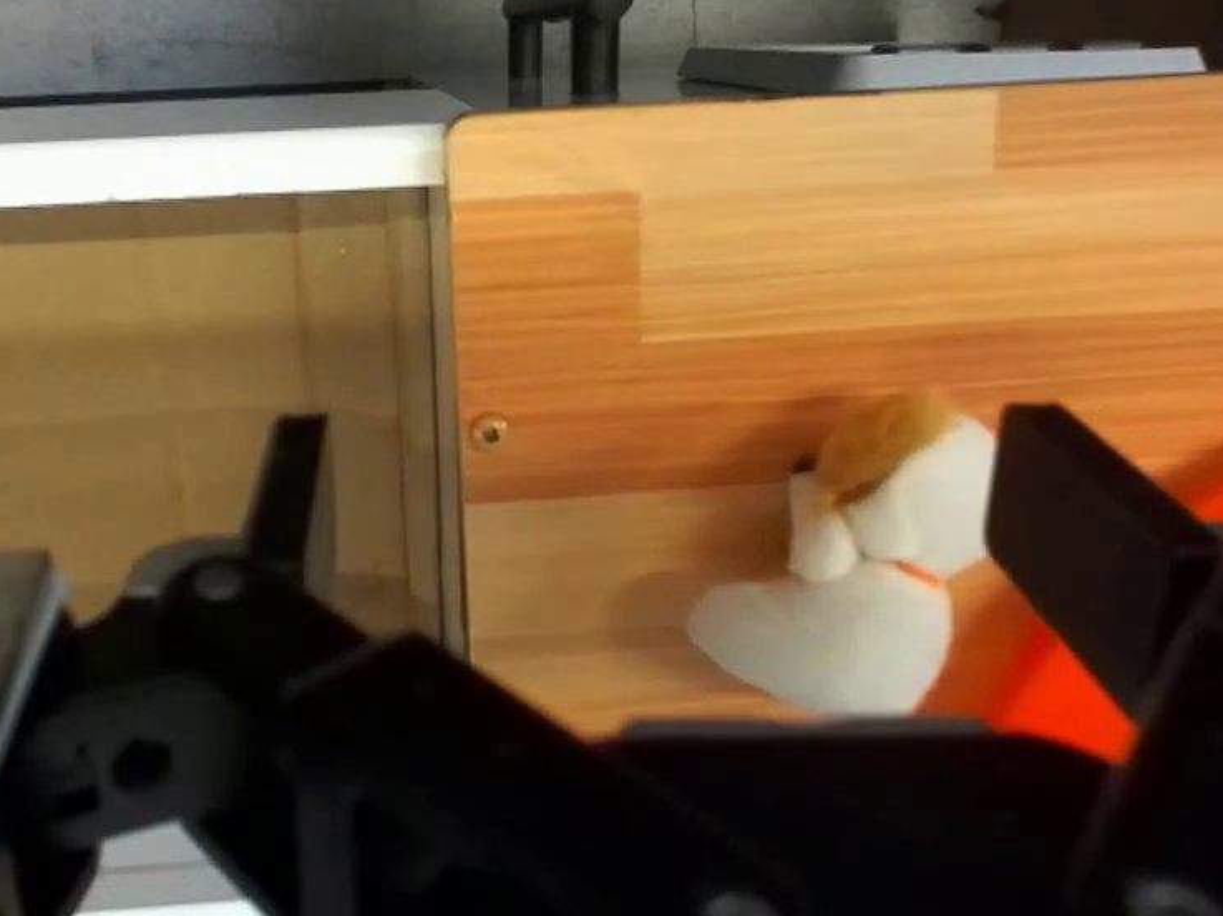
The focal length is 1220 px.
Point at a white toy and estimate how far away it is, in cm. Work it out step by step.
Location: (827, 636)
Edge pixels: (776, 695), (978, 423)
Size in pixels = sqrt((978 - 776)^2 + (695 - 423)^2) = 339 px
Physical size: about 6.7 cm
Depth = focal length * physical size / size in pixels = 1220 * 6.7 / 339 = 24.1 cm
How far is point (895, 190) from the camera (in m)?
0.242
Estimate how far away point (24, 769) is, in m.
0.093
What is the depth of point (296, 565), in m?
0.123
